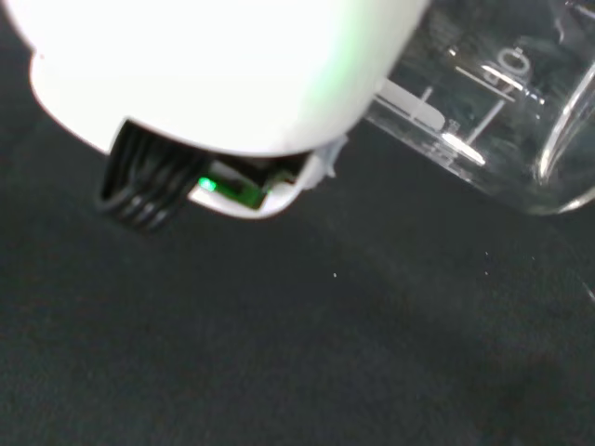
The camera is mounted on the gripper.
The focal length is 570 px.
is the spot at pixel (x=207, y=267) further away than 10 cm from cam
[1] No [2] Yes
[2]
